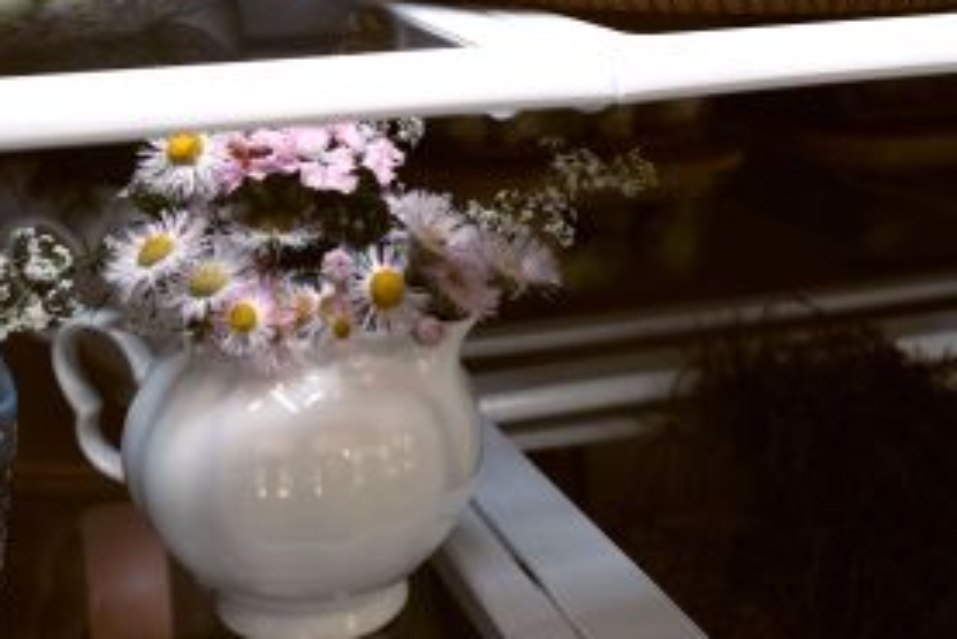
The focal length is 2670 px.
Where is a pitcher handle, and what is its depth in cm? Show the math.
Position in the image: (88, 388)
Endpoints: (91, 312), (105, 474)
Apparent span = sqrt((105 - 91)^2 + (474 - 312)^2) = 163 px
True span ≈ 4.6 cm
Distance from the camera = focal length * true span / apparent span = 2670 * 4.6 / 163 = 75.3 cm
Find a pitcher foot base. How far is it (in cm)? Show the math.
Position in the image: (312, 620)
Endpoints: (226, 623), (402, 606)
Apparent span = sqrt((402 - 226)^2 + (623 - 606)^2) = 177 px
True span ≈ 4.8 cm
Distance from the camera = focal length * true span / apparent span = 2670 * 4.8 / 177 = 72.4 cm
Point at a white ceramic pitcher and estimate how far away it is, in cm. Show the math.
Position in the image: (291, 471)
Endpoints: (77, 423), (461, 509)
Apparent span = sqrt((461 - 77)^2 + (509 - 423)^2) = 394 px
True span ≈ 10.5 cm
Distance from the camera = focal length * true span / apparent span = 2670 * 10.5 / 394 = 71.2 cm
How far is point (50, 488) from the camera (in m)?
0.80
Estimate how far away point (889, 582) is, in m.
0.85
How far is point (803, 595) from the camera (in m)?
0.86
